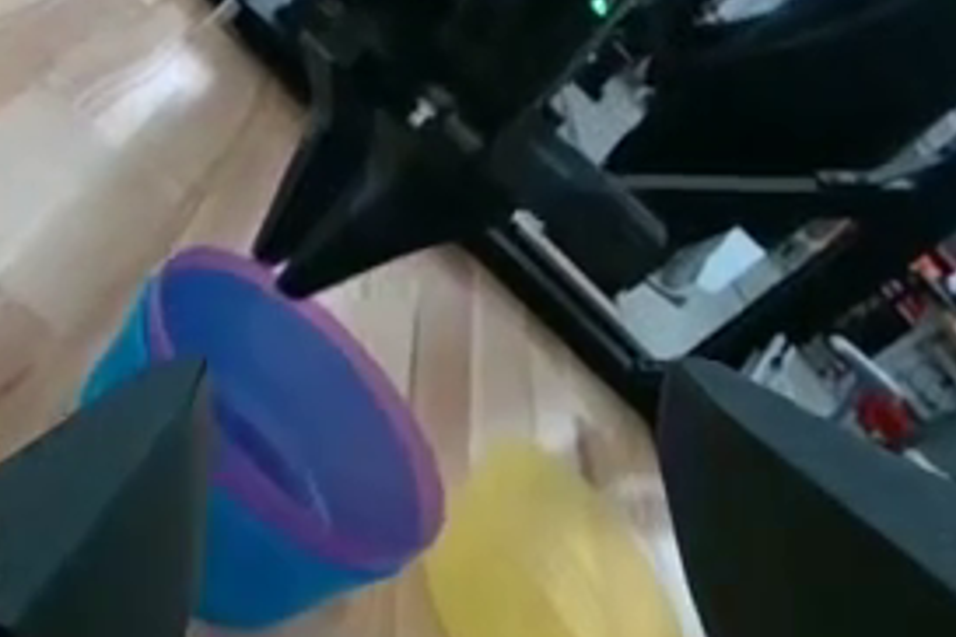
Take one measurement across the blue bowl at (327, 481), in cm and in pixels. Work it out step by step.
Real size ≈ 11.4 cm
Edges: (171, 263), (346, 591)
Apparent size = sqrt((346 - 171)^2 + (591 - 263)^2) = 372 px
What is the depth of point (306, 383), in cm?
41.0
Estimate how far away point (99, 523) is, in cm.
7.4
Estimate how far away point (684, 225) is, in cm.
78.3
